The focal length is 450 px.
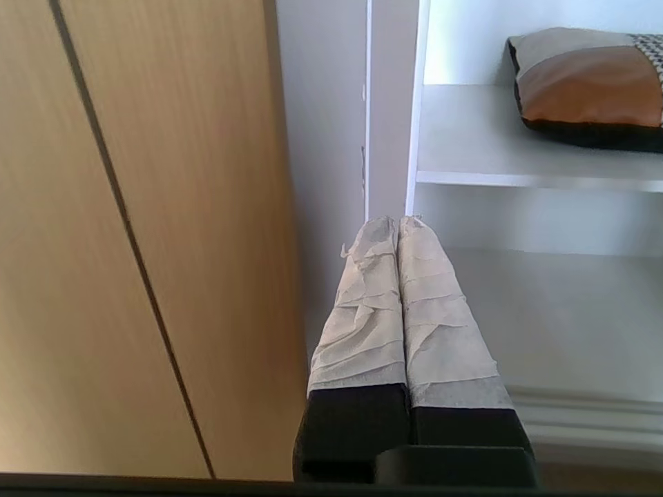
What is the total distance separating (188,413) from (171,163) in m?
0.37

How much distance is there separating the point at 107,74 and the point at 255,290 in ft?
0.80

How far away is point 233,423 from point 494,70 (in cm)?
89.1

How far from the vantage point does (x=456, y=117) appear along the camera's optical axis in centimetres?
85.0

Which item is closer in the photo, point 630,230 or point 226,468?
point 226,468

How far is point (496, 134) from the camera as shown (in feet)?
2.56

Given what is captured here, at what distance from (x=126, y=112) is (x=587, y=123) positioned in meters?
0.62

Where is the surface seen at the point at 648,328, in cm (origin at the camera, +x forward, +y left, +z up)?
(99.2, -72.4, -18.2)

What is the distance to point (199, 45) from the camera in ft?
1.20

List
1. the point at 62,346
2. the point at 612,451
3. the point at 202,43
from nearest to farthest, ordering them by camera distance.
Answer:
the point at 202,43 → the point at 62,346 → the point at 612,451

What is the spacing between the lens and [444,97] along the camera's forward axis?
0.95 m

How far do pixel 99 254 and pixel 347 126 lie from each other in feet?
0.99

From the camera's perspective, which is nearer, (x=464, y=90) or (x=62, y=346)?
(x=62, y=346)

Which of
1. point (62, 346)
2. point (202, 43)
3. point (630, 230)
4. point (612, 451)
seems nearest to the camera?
point (202, 43)

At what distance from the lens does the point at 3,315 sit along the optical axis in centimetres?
54.9

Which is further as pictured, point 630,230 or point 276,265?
point 630,230

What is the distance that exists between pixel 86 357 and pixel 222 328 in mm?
192

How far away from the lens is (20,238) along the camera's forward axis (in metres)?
0.48

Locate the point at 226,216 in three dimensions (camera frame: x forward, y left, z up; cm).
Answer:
(44.7, 10.3, 3.1)

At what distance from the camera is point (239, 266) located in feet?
1.57

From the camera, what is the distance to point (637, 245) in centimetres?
117.2

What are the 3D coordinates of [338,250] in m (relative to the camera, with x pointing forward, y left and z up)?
(0.620, -0.009, -0.004)

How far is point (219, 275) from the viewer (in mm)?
485
